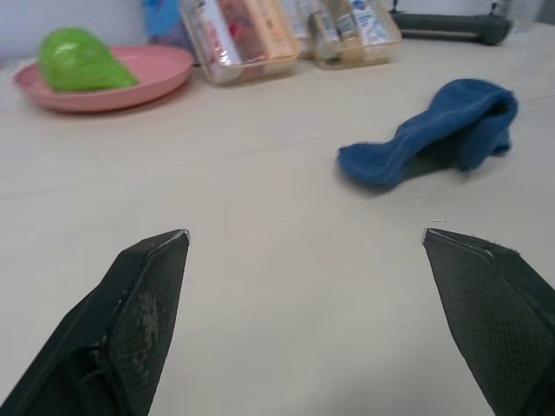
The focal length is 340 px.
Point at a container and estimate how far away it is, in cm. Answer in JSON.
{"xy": [244, 39], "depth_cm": 41.8}
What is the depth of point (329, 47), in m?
0.466
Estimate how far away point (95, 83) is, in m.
0.331
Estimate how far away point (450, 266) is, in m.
0.086
